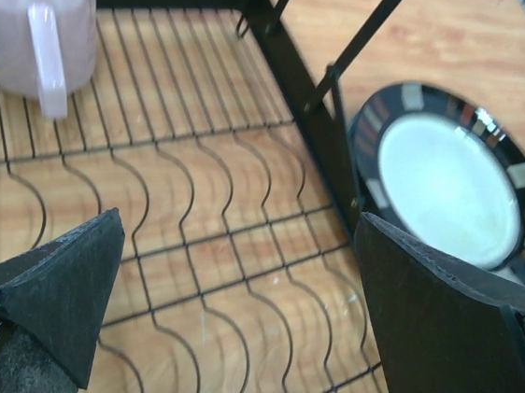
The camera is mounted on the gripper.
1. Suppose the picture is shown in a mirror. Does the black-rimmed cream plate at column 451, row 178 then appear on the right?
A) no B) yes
A) no
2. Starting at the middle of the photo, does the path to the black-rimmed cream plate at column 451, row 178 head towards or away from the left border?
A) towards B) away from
B) away from
